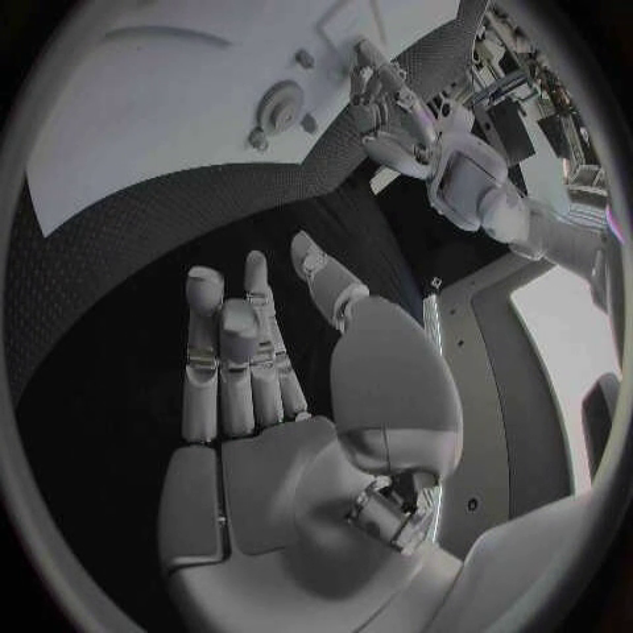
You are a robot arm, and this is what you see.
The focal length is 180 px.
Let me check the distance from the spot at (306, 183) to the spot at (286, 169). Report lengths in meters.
approx 0.156 meters
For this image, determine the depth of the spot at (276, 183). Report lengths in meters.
It's about 0.323 meters away.
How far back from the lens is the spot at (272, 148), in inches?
Approximately 8.4 inches.
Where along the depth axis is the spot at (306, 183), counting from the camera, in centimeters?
I'd say 44.1 centimeters.
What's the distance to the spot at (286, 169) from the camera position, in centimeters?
That's 30.2 centimeters.
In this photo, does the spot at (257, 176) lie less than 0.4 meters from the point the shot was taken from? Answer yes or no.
yes
